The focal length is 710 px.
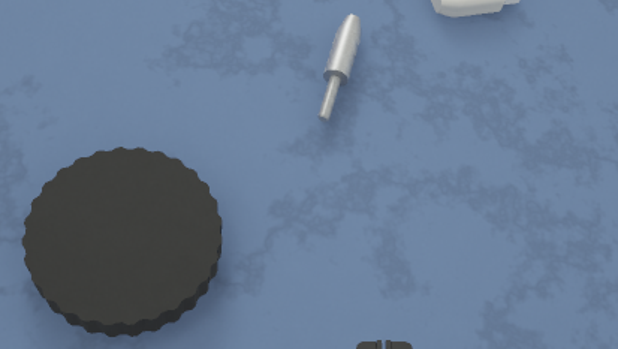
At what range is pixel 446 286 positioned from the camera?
0.727ft

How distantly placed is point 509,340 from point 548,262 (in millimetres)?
31

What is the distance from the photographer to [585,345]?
21.9 centimetres

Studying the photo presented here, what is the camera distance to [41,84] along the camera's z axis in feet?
0.775

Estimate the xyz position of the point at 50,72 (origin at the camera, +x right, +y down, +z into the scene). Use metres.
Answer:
(-0.086, -0.034, 0.239)

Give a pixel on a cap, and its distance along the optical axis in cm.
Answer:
(123, 241), 20.2 cm

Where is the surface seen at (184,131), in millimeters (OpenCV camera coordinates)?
(-41, -14, 235)

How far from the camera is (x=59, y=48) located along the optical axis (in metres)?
0.244

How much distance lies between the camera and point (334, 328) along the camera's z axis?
21.1 centimetres

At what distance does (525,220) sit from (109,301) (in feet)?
0.441

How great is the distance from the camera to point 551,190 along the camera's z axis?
24.4 centimetres

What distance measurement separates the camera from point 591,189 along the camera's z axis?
0.246 meters

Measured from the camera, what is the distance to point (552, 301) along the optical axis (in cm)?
22.4

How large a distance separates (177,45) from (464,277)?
0.412 feet

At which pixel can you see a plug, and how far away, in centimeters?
(340,62), 24.6 centimeters
